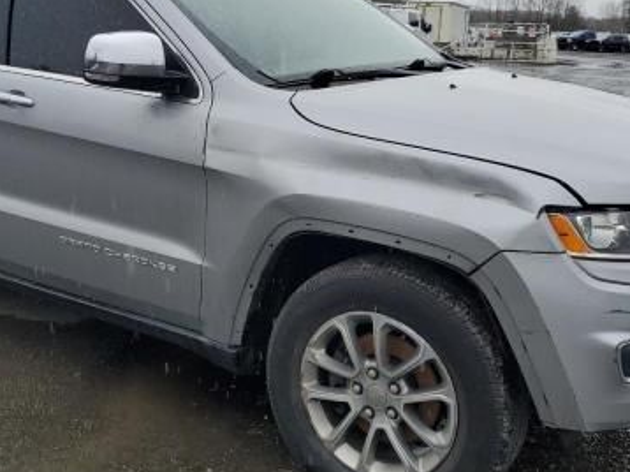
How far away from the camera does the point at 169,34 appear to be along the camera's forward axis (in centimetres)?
330

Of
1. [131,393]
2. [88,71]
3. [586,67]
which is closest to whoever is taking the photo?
[88,71]

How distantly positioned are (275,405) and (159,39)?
4.33 feet

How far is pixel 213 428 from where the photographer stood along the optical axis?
3590 millimetres

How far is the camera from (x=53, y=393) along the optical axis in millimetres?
3834

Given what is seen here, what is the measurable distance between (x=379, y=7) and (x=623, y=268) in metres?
2.39

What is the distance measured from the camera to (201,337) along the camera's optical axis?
330 cm

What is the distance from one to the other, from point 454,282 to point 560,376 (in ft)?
1.32

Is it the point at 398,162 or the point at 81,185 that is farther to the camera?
the point at 81,185

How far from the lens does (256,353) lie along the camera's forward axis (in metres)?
3.32

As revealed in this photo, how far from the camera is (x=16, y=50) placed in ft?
12.3

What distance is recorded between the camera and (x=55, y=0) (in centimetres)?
369

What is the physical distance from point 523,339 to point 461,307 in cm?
20

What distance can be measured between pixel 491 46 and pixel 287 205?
35.0 meters

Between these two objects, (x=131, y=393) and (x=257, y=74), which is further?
(x=131, y=393)

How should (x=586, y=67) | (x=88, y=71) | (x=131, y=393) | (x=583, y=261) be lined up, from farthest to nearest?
(x=586, y=67) > (x=131, y=393) > (x=88, y=71) > (x=583, y=261)

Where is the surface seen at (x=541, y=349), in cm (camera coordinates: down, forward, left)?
(32, 264, -63)

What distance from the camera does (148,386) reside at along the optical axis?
12.9ft

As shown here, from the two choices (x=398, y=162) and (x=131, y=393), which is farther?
(x=131, y=393)

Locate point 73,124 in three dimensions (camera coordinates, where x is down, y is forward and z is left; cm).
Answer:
(-42, 345, 92)

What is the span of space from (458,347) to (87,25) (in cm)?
194

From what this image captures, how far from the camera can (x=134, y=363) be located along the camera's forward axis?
13.6 ft

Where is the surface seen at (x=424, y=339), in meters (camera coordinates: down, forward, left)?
(0.31, 2.80, -0.33)
